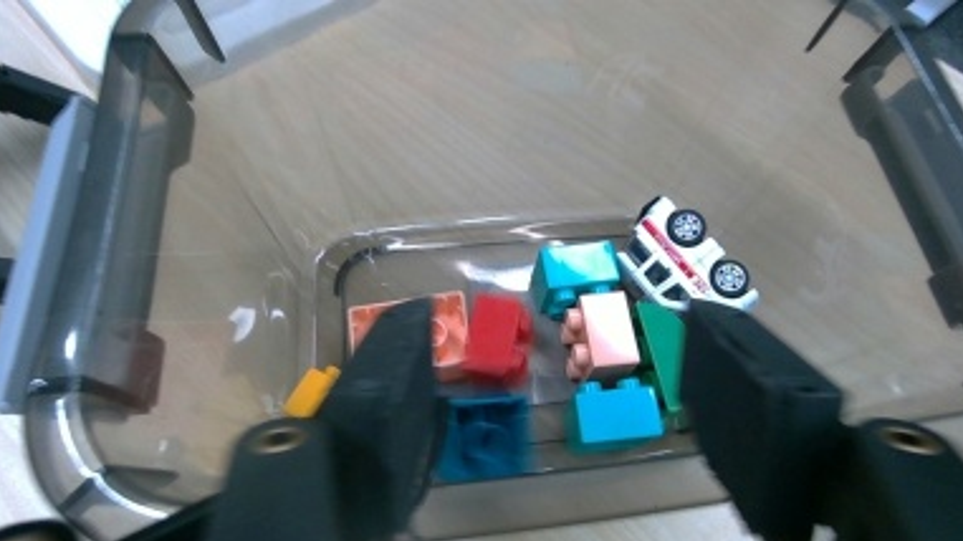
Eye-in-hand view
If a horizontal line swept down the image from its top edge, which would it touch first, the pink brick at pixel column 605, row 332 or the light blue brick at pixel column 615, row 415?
the pink brick
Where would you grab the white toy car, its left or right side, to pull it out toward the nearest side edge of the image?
right
